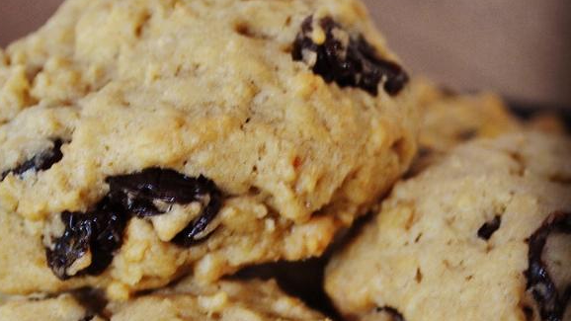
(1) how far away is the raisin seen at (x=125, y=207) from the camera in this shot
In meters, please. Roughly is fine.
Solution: It's roughly 0.15 m from the lens.
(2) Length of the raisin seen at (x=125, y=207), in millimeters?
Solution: It measures roughly 20 mm.
